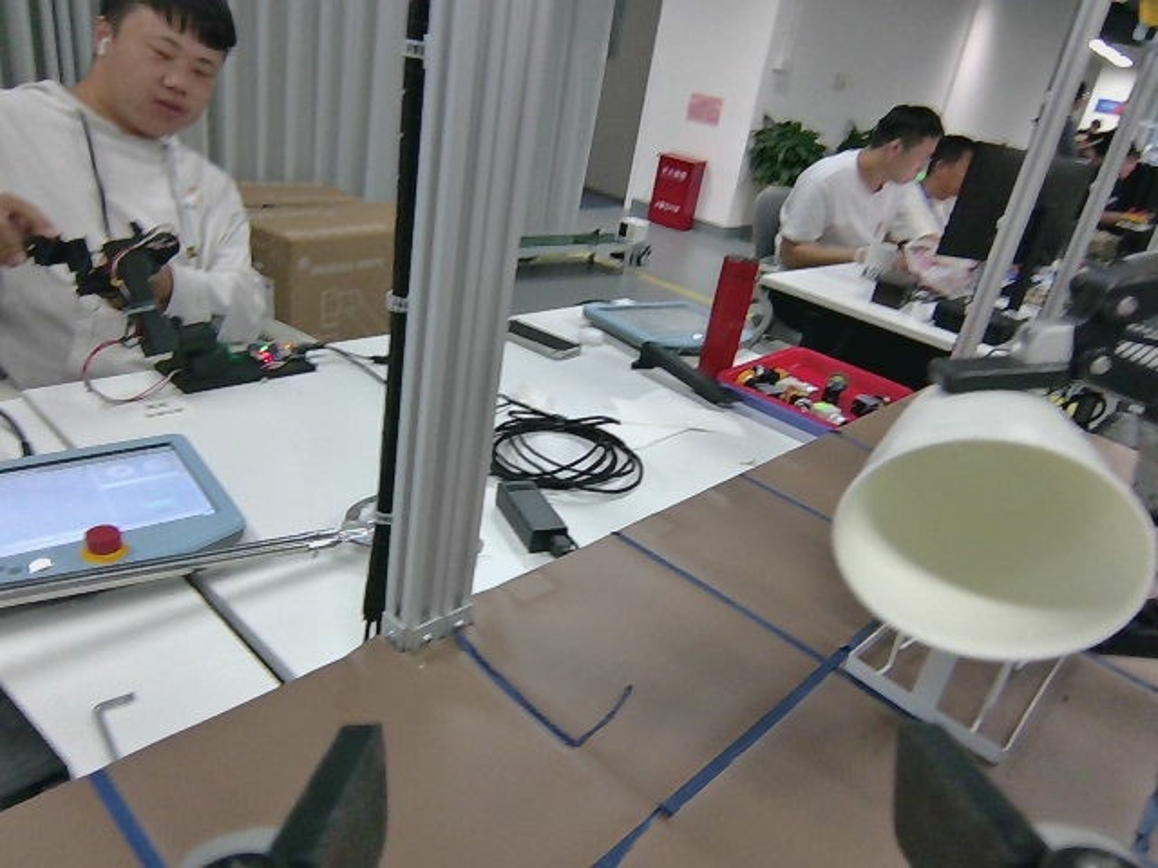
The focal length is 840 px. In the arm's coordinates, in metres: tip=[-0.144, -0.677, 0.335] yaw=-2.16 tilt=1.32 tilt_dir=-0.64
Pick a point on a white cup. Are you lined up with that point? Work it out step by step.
White cup: at (990, 537)
Where the gripper would land if lowered vertically: below the picture
Gap right in the picture ~ 0.135 m
Gap up in the picture ~ 0.136 m
Picture right, in the arm's axes = (cos(yaw), sin(yaw)) = (cos(-2.16), sin(-2.16)) = (-0.556, -0.831)
Picture up, in the arm's axes = (-sin(yaw), cos(yaw)) = (0.831, -0.556)
Move = gap right * picture right + gap up * picture up = 0.135 * (-0.556, -0.831) + 0.136 * (0.831, -0.556) = (0.038, -0.188) m
Target = tip + move = (-0.144, -0.677) + (0.038, -0.188) = (-0.106, -0.865) m
Length of the move = sqrt(0.038**2 + (-0.188)**2) = 0.192 m
Lined up (within 0.02 m)? 0.192 >= 0.02, so no
